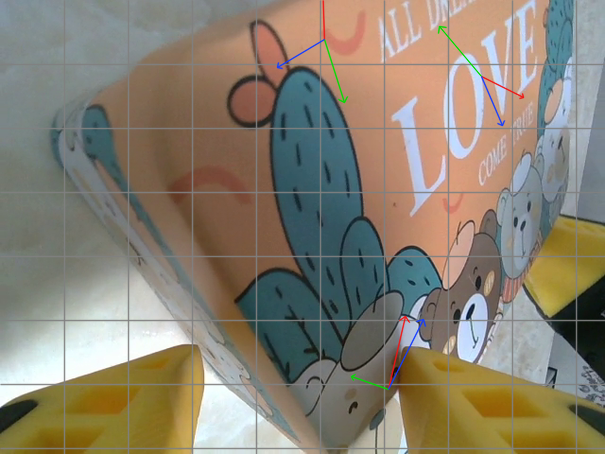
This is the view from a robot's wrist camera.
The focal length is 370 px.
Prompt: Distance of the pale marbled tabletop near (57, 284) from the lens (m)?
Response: 0.102 metres

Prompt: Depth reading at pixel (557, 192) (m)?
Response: 0.161 metres

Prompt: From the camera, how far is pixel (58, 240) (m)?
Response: 0.101 metres

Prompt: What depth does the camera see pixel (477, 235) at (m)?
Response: 0.110 metres

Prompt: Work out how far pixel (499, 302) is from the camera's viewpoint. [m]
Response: 0.133 metres

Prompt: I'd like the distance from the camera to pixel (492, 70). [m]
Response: 0.098 metres

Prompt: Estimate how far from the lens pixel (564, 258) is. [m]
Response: 0.192 metres

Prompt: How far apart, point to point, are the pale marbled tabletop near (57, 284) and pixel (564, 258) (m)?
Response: 0.225 metres

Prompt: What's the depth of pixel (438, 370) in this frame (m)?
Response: 0.077 metres

